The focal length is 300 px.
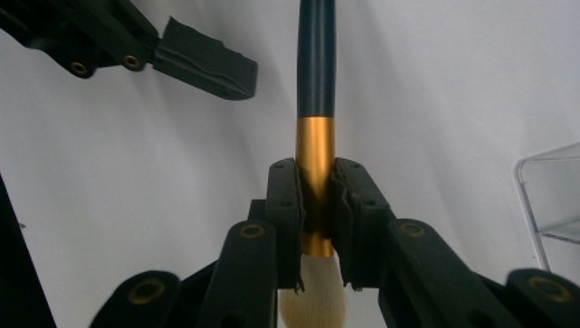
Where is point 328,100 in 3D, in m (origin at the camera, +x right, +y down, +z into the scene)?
(0.011, -0.018, 0.086)

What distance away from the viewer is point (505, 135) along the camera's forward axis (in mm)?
178

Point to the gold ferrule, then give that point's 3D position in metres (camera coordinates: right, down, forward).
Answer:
[316,153], at (0.008, -0.003, 0.087)

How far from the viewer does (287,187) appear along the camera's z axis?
0.080 m

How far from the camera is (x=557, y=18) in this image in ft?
0.592

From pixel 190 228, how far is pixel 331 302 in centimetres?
10.7

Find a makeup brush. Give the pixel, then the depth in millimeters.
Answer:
[316, 103], 85 millimeters

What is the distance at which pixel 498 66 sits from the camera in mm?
178

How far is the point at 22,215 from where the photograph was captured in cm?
16.2

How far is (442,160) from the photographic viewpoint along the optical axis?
0.176m

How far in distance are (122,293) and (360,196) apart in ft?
0.180

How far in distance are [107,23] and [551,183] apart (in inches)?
9.36

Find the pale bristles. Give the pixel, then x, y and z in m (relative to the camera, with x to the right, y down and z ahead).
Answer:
(311,301), at (0.006, 0.039, 0.084)

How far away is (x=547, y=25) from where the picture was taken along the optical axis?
0.180 meters

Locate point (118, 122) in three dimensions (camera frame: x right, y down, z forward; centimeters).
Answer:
(-9.6, -2.3, 16.6)

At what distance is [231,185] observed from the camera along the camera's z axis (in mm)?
170

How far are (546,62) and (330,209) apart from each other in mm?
186
